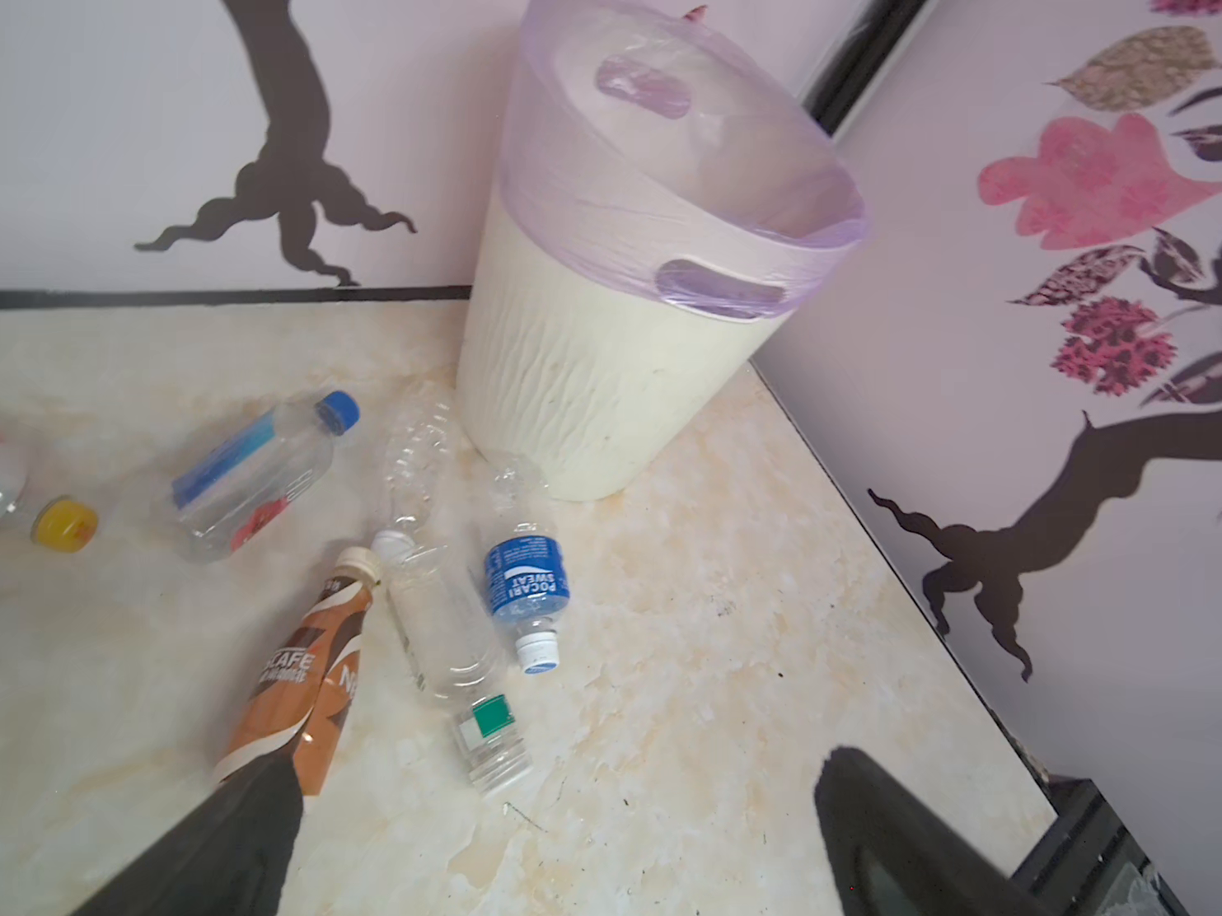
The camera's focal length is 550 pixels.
Would the test x < width / 2 evaluate to true for the crumpled bottle at column 419, row 463? -> Yes.
In pixel coordinates with the origin at the top-left and y increasing downward, which has the larger y value: the blue-capped bottle at column 255, row 479 or the brown-labelled bottle at column 302, row 676? -> The brown-labelled bottle.
If a torch held at the camera lights two identical objects, which ends up lit more strongly, the brown-labelled bottle at column 302, row 676 or the crumpled bottle at column 419, row 463? -> The brown-labelled bottle.
The brown-labelled bottle at column 302, row 676 would linger in the frame longest under a pan in which direction, left or right? -> Left.
Suppose you trimmed away the left half of the picture. Would most of the crumpled bottle at column 419, row 463 remain? -> No.
Suppose the camera were aimed squarely at the blue-labelled bottle at column 524, row 583. Which way, left or right, should it pan to center the brown-labelled bottle at column 302, row 676? -> Left.
